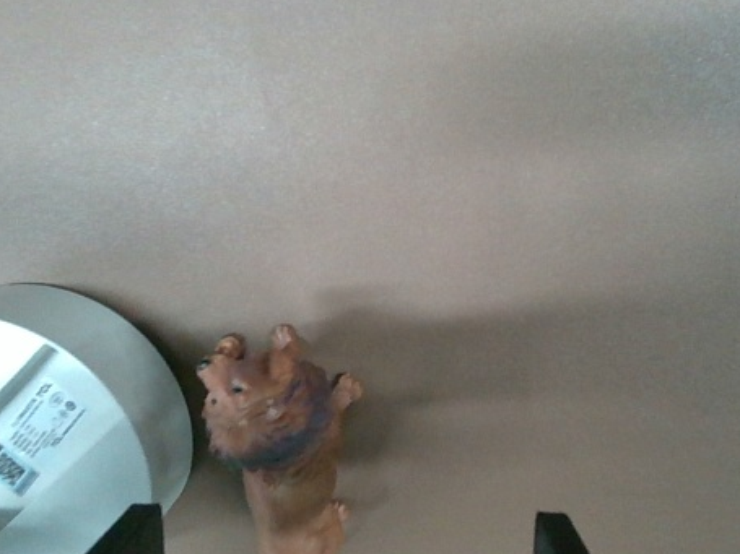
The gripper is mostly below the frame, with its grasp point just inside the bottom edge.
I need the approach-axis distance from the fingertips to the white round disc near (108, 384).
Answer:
5.0cm
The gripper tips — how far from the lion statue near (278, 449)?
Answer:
3.1cm
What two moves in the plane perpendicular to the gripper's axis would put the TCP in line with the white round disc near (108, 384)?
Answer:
8.4cm to the left / 3.3cm up
